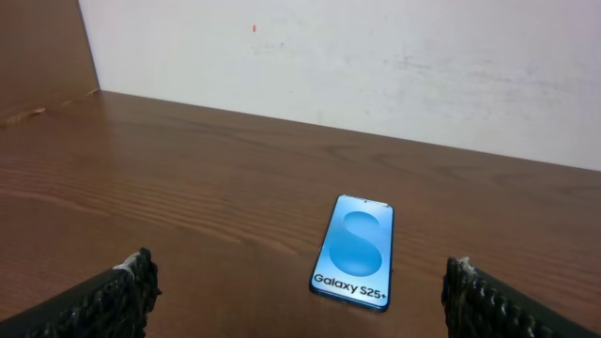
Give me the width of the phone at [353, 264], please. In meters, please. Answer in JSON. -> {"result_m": 0.073}
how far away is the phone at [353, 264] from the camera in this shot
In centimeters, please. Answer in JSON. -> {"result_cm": 30.8}
